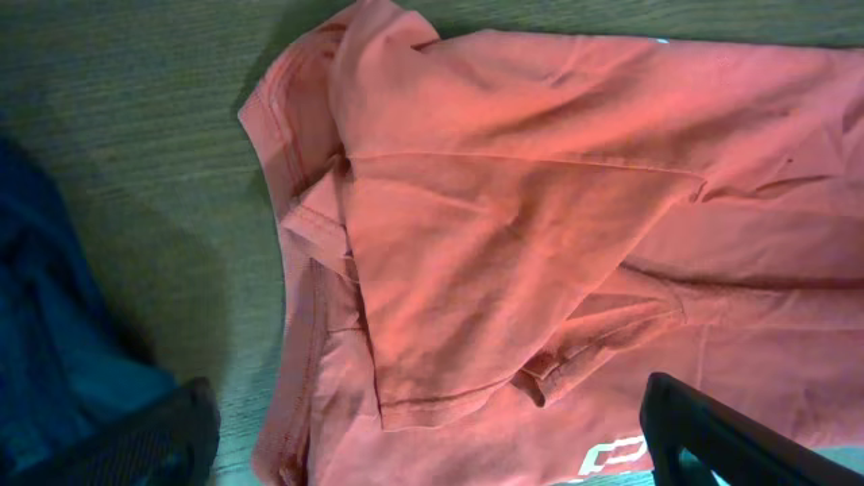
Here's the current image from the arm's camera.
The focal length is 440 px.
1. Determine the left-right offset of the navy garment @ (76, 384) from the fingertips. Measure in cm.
left by 16.6 centimeters
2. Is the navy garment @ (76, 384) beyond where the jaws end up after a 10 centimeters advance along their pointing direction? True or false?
false
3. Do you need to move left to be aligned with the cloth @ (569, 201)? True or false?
false
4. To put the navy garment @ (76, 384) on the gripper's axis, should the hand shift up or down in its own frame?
down
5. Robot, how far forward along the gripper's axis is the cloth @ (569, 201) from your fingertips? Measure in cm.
15.5 centimeters
